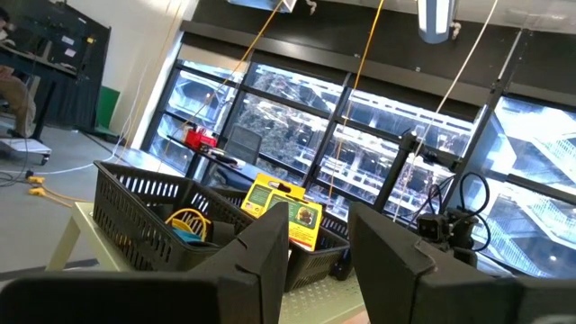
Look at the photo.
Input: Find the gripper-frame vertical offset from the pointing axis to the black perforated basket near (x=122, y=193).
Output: down: 4.5cm
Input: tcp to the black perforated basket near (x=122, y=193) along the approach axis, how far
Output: 11.3cm
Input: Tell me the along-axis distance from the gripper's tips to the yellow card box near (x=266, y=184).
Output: 26.5cm
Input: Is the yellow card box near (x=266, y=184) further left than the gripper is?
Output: yes
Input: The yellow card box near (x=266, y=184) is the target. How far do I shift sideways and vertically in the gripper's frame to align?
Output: left: 4.3cm, down: 10.3cm
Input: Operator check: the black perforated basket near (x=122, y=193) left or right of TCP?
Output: left
